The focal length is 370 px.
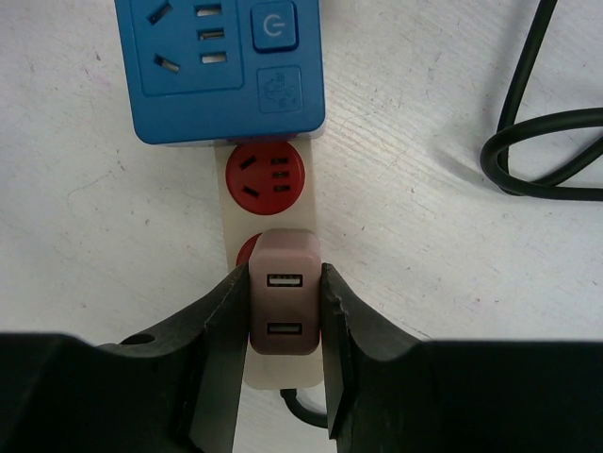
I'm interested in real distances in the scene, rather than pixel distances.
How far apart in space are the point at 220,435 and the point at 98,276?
155 millimetres

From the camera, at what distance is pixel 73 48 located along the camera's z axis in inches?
7.53

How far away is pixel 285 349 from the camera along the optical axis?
130mm

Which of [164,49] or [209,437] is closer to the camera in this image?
[209,437]

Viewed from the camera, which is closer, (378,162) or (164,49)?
(164,49)

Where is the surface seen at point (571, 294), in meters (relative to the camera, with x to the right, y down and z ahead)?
(0.155, 0.036, 0.210)

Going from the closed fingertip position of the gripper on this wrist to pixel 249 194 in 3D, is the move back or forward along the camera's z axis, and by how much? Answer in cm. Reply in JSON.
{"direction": "forward", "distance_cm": 2.3}

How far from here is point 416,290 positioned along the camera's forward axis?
0.212 metres

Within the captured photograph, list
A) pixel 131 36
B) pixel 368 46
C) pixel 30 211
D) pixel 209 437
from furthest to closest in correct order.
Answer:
pixel 30 211 → pixel 368 46 → pixel 131 36 → pixel 209 437

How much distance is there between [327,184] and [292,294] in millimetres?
90

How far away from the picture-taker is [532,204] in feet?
0.660

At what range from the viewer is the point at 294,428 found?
23.1 cm

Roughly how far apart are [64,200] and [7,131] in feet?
0.153

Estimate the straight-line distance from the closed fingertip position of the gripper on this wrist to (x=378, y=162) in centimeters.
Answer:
8.7

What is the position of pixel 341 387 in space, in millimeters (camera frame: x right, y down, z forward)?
(9, 36, 85)

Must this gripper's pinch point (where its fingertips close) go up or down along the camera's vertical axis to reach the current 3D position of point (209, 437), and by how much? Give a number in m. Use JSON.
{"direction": "down", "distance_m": 0.032}

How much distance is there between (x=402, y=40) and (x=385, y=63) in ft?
0.046

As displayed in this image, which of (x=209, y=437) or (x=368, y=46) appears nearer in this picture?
(x=209, y=437)

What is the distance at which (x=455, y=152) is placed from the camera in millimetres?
197

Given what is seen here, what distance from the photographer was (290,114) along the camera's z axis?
0.108 m

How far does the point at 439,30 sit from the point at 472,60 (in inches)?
0.90

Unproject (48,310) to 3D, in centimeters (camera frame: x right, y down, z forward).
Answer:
(-15.3, 4.7, 22.0)

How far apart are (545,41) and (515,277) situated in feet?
0.411

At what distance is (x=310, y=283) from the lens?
0.417 feet

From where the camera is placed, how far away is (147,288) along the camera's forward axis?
0.216 m

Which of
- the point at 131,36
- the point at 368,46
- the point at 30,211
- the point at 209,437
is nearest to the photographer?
the point at 209,437

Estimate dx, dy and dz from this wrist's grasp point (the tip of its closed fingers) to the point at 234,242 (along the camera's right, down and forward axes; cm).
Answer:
(-2.7, -1.2, 3.0)
